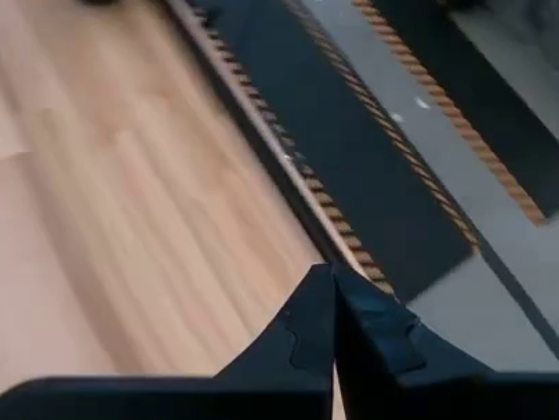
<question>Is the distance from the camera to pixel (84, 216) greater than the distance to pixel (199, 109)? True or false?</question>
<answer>False</answer>
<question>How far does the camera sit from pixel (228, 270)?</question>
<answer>547 mm or so.</answer>
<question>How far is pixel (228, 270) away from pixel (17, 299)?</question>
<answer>Close to 224 mm.</answer>
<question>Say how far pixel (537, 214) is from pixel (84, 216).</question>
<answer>roughly 1875 mm</answer>
